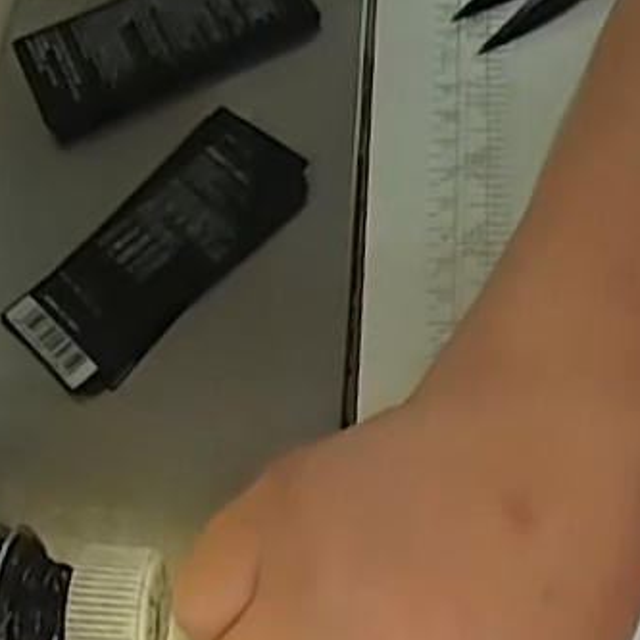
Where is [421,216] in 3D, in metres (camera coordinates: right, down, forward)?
(0.030, -0.030, 0.326)

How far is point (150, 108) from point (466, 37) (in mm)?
100

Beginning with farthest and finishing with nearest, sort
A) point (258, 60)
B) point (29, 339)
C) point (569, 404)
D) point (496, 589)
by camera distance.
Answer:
1. point (258, 60)
2. point (29, 339)
3. point (569, 404)
4. point (496, 589)

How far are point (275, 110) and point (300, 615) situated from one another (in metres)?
0.18

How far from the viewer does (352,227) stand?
12.72 inches

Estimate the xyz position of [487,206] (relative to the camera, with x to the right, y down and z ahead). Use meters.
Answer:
(0.048, -0.032, 0.322)

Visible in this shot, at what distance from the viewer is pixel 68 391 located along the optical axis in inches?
12.01

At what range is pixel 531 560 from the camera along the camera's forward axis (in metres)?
0.22

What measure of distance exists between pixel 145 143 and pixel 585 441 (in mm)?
176

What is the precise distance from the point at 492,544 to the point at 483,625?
0.02 meters

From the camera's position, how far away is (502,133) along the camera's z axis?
0.33 m

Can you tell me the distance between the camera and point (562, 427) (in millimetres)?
230

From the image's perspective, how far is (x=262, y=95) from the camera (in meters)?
0.34

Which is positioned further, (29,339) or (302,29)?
(302,29)

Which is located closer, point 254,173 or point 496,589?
point 496,589

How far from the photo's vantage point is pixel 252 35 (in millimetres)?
346

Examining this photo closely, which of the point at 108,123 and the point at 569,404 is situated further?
the point at 108,123

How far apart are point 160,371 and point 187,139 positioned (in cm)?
7.7

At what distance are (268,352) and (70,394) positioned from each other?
58 millimetres

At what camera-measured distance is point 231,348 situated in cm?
31.0

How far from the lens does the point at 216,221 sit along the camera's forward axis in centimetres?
32.2

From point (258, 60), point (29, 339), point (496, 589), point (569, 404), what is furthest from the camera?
point (258, 60)

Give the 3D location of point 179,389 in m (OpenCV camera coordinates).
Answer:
(-0.040, 0.020, 0.306)
